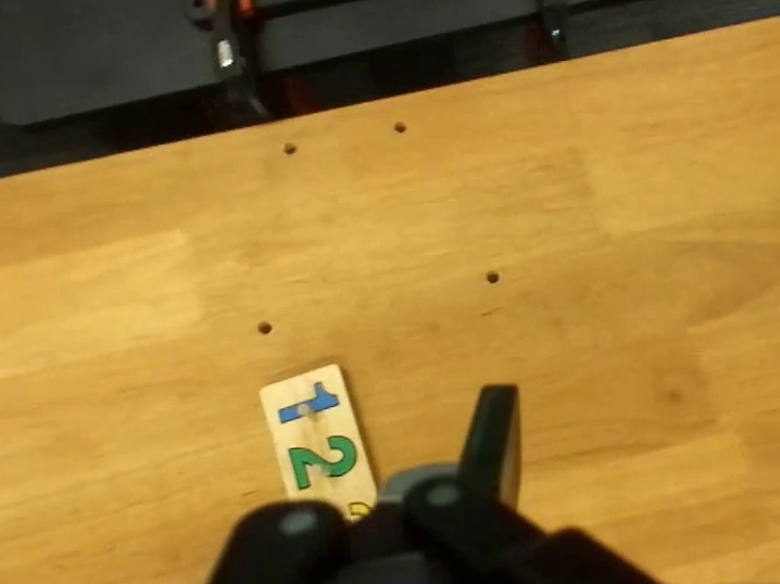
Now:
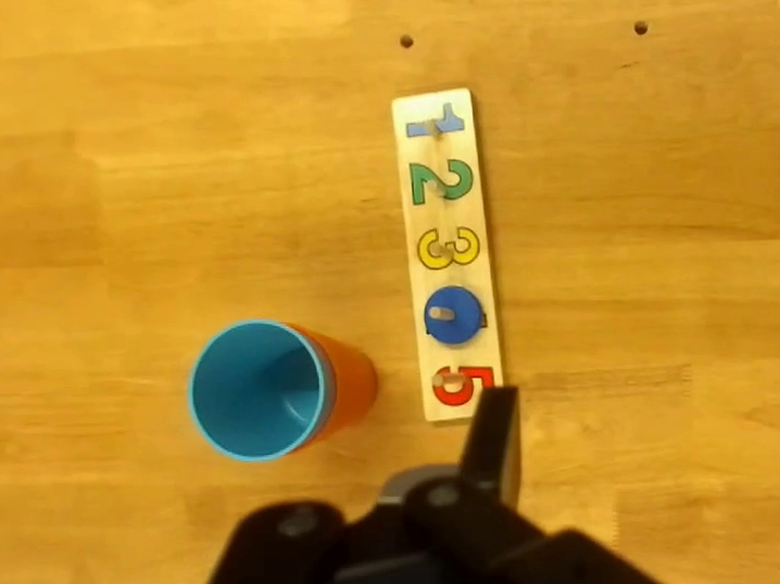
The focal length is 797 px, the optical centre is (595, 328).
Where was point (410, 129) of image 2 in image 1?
[283, 415]
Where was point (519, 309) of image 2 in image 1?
hidden
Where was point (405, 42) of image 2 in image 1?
[264, 329]
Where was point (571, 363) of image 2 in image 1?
out of view
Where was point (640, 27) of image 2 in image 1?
[492, 277]
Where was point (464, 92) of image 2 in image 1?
[333, 368]
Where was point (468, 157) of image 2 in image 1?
[348, 431]
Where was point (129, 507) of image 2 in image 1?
out of view
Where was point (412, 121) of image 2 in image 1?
[284, 406]
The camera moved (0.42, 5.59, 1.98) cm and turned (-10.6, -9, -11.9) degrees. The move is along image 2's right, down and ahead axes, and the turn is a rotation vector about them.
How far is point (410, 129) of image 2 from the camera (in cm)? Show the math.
In image 1: (283, 415)
Lens distortion: small
Corrected for the turn = (283, 415) rotated by (10.6, 9, 11.9) degrees = (423, 216)
Parallax in y = 216 − 129 = 87 px
Pixels from centre = 216 − 328 = -112 px
Depth = (focal length × move down − pixels from centre × move ahead) / parallax = (797 × 5.59 − (-112) × 1.98) / 87 = (4455.23 − (-221.76)) / 87 = 4676.99 / 87 = 53.8 cm
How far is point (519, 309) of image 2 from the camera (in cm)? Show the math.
In image 1: hidden, so can't triangulate
Estimated depth ≈ 53.0 cm
